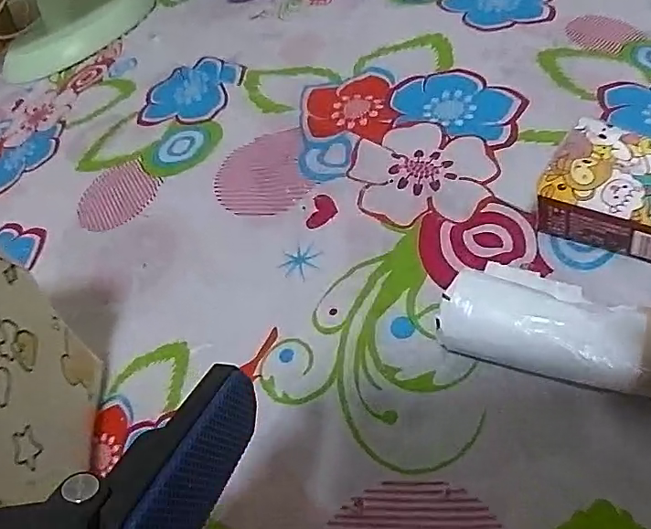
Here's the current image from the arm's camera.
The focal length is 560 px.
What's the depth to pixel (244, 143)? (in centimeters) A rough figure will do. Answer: The camera is 29 cm from pixel (244, 143).
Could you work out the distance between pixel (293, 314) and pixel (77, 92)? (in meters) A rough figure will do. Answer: approx 0.31 m
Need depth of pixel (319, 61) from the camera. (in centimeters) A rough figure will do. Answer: It's roughly 34 cm from the lens.
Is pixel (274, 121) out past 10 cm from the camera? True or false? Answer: True.
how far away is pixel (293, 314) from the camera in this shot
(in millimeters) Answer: About 210 mm from the camera.
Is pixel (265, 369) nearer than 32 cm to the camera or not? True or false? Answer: True.
